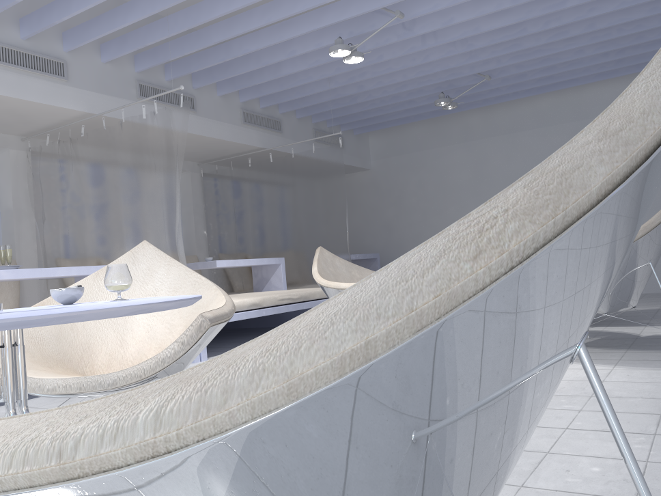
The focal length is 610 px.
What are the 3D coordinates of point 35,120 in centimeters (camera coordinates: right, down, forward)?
(-244, -105, 497)

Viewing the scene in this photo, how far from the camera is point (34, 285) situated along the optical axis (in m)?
5.41

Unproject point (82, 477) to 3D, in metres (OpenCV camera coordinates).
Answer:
(-0.15, 0.14, 0.36)

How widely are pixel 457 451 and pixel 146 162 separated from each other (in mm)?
4488

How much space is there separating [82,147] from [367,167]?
469 cm

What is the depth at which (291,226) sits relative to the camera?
258 inches

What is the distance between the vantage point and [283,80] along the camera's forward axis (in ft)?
20.3

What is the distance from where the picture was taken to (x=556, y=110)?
755 centimetres

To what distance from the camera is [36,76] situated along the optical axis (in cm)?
451

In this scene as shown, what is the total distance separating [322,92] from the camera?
677 centimetres

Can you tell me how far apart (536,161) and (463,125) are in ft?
3.61

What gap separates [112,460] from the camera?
352 mm

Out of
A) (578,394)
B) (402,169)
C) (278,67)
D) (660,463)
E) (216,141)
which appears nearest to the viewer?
(660,463)

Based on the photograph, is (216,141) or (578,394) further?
(216,141)

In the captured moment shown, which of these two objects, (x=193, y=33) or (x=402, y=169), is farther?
(x=402, y=169)

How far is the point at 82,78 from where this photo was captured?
191 inches

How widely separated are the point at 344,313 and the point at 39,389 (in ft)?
5.82

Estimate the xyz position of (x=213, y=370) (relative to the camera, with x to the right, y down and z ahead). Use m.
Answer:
(-0.07, 0.07, 0.36)

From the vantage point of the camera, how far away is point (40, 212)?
5315mm

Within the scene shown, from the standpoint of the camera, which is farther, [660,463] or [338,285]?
[338,285]

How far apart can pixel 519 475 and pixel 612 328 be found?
3.04 metres

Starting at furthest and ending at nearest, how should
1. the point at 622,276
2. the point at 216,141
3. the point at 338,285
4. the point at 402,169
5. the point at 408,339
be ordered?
the point at 402,169 > the point at 216,141 > the point at 338,285 > the point at 622,276 > the point at 408,339

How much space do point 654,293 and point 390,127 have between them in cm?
406
